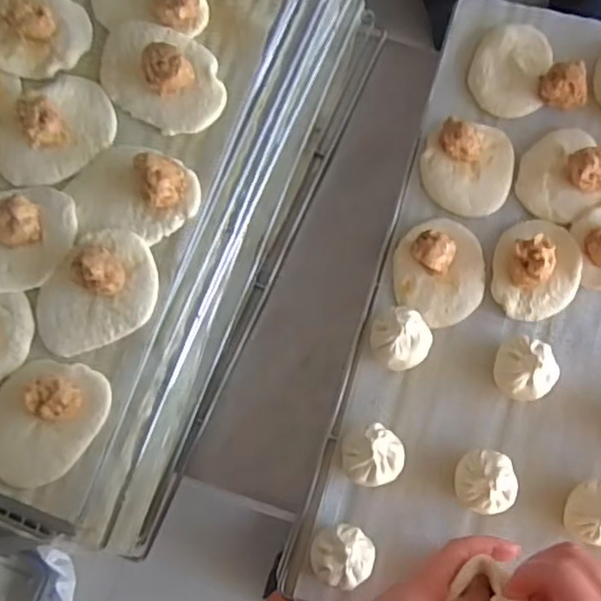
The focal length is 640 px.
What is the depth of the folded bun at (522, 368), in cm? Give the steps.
Edges: (492, 369), (560, 369)
Physical span ≈ 5.9 cm
Apparent span = 560 - 492 = 68 px
Depth = focal length · physical span / apparent span = 640 · 5.9 / 68 = 55.5 cm
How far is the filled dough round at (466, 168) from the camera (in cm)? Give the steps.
Edges: (466, 120), (466, 217)
Physical span ≈ 8.8 cm
Apparent span = 217 - 120 = 97 px
Depth = focal length · physical span / apparent span = 640 · 8.8 / 97 = 58.1 cm
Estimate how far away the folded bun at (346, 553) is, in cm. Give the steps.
Edges: (343, 523), (343, 590)
Physical span ≈ 5.8 cm
Apparent span = 590 - 523 = 67 px
Depth = focal length · physical span / apparent span = 640 · 5.8 / 67 = 55.4 cm
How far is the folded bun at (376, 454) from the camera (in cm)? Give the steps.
Edges: (340, 454), (405, 454)
Physical span ≈ 5.7 cm
Apparent span = 405 - 340 = 65 px
Depth = focal length · physical span / apparent span = 640 · 5.7 / 65 = 56.1 cm
